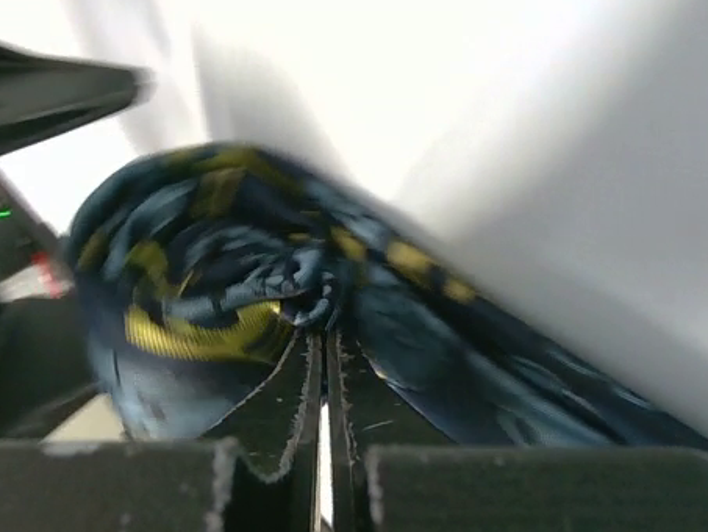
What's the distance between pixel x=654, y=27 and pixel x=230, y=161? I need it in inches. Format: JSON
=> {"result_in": 4.3}
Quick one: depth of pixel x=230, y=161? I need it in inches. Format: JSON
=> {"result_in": 6.3}
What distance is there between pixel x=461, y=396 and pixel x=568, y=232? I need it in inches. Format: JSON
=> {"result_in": 1.8}
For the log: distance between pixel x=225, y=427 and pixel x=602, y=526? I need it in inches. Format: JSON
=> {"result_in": 2.4}
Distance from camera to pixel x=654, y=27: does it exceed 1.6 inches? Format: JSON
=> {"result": true}
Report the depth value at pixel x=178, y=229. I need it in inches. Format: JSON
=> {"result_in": 6.2}
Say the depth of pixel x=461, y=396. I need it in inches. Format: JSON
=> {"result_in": 5.2}
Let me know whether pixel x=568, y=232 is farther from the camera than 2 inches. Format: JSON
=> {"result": true}
